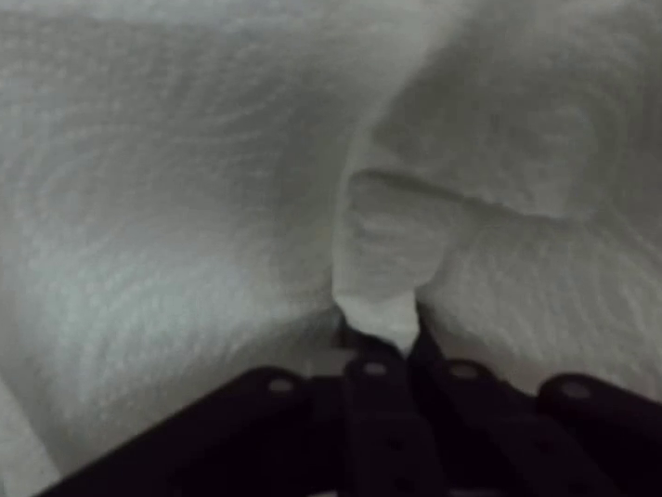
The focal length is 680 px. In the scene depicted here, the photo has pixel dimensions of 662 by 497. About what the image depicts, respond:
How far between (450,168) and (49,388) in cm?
10.5

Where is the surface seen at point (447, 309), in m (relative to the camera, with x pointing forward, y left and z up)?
(0.157, -0.026, -0.014)

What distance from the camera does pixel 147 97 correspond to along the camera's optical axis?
131 mm

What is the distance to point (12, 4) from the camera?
0.12 metres

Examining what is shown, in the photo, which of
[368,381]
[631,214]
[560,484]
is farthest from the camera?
[631,214]

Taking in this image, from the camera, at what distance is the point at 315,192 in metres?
0.15

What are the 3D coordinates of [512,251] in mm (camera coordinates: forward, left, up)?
(152, -39, -1)

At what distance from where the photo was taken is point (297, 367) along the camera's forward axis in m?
0.16

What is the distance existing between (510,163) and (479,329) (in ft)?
0.12

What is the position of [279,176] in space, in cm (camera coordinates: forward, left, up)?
(14.3, 1.1, 1.5)

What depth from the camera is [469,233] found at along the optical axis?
15.2 cm

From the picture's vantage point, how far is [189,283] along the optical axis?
0.15 m

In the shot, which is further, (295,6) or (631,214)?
(631,214)

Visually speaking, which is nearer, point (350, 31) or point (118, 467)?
point (118, 467)

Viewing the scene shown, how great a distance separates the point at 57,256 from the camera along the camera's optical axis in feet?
0.48

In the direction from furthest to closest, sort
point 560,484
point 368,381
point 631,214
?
point 631,214 > point 368,381 > point 560,484

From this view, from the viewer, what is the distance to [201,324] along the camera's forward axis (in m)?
0.15

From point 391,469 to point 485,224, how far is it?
0.236 ft

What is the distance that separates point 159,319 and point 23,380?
0.04m

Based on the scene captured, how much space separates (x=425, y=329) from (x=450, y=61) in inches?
2.24

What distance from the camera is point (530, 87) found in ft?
0.45

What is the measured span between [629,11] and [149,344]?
4.59 inches

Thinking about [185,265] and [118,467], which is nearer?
[118,467]
